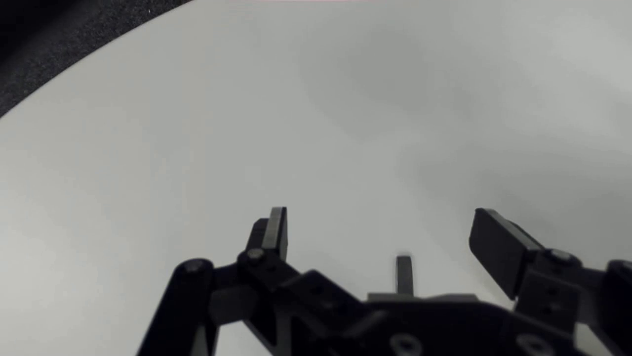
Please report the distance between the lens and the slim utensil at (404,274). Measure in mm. 234 mm
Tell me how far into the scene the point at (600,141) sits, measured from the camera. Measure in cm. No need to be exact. 23 cm
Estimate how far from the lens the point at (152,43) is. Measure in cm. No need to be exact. 25 cm
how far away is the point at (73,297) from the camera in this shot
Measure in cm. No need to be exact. 24 cm
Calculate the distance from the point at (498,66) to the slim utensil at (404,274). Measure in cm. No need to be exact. 16 cm
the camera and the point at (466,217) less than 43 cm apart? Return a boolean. true
